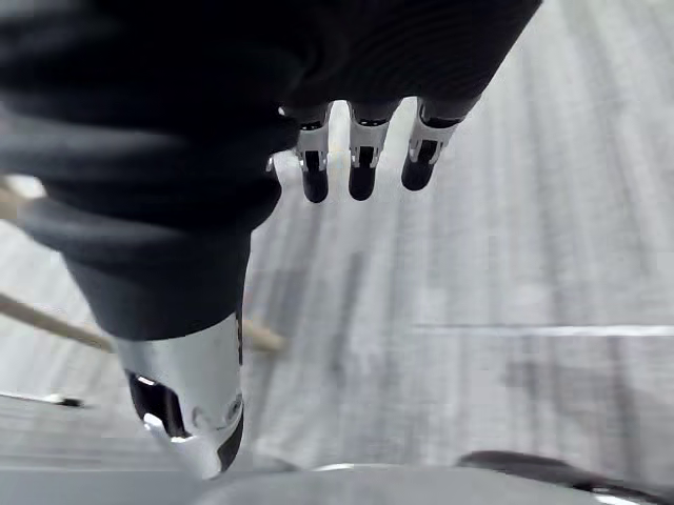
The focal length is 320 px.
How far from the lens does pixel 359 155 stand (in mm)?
156

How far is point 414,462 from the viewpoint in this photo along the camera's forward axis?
13.93 inches

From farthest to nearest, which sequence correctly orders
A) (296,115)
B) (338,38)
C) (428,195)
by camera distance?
1. (428,195)
2. (296,115)
3. (338,38)

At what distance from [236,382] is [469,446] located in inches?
13.85

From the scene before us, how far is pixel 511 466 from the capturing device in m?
0.297

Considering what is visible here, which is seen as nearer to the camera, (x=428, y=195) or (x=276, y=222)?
(x=428, y=195)

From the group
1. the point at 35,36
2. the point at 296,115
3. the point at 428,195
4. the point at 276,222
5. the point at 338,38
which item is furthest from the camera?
the point at 276,222

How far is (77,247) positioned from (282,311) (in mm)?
580

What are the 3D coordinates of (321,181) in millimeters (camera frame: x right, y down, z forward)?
(-4, -45, 172)

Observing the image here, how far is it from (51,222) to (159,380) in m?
0.028

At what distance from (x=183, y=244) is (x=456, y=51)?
63 millimetres

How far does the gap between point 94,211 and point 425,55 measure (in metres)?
0.064

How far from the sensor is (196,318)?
0.051 metres

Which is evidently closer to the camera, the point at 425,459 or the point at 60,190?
the point at 60,190

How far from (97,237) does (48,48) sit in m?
0.021

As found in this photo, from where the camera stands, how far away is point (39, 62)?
0.111ft

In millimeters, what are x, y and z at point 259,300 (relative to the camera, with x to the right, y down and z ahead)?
(-146, 78, 675)

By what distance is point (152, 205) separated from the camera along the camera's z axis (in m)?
0.043

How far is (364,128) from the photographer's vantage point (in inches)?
5.24

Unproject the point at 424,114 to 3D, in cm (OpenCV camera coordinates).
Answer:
(3.6, -5.6, 11.9)

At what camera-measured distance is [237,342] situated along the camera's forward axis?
6.1 centimetres

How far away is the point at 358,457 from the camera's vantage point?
39.6 cm

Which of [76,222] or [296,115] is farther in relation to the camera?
[296,115]
